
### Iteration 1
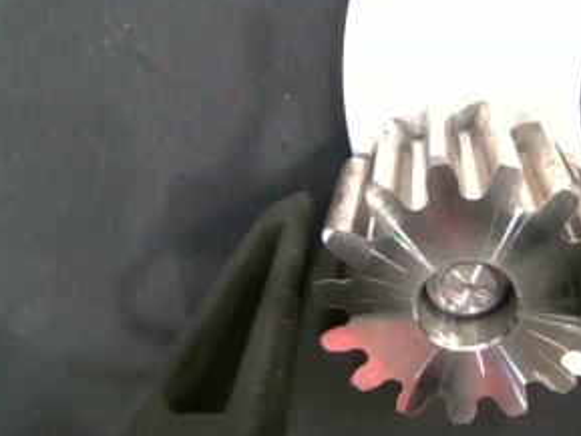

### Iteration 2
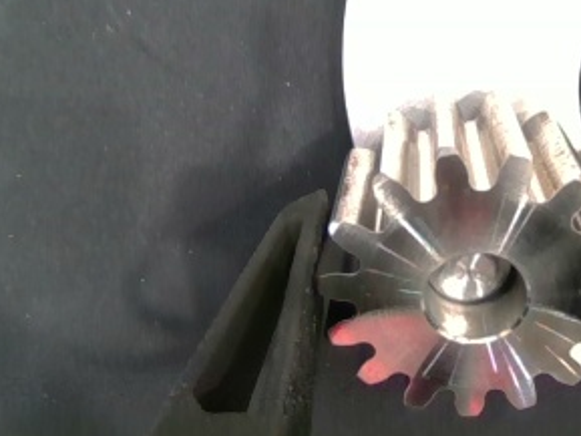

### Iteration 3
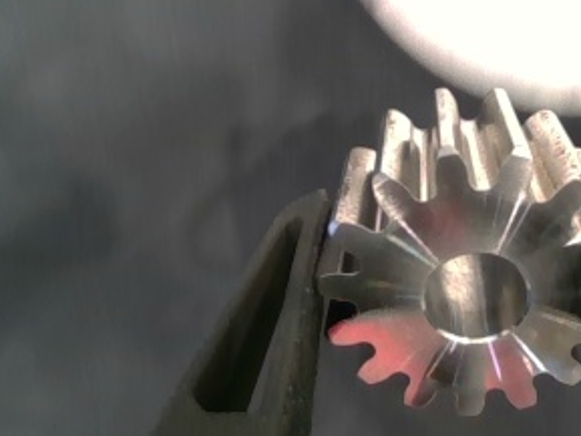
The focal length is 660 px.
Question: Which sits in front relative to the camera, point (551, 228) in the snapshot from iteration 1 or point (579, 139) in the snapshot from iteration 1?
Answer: point (551, 228) in the snapshot from iteration 1

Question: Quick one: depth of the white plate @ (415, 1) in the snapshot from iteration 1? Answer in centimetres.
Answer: 11

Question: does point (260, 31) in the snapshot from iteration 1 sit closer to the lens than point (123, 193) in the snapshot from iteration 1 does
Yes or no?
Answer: yes

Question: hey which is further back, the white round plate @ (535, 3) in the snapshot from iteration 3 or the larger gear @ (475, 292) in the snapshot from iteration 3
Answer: white round plate

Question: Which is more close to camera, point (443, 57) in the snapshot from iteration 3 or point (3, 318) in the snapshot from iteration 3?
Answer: point (443, 57) in the snapshot from iteration 3

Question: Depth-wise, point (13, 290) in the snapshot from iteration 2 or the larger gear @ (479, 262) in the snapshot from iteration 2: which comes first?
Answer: larger gear @ (479, 262) in the snapshot from iteration 2

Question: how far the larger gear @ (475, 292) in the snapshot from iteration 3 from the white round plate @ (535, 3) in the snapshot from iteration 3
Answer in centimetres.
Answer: 9

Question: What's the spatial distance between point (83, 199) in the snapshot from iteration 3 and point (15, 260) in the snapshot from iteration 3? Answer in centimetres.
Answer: 3

